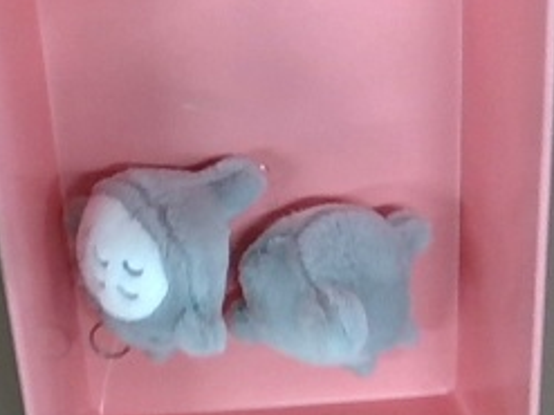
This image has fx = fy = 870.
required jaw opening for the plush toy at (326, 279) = 86 millimeters.
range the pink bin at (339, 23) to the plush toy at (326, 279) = 133 millimeters.
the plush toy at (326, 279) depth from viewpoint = 414 millimeters.
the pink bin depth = 451 millimeters.
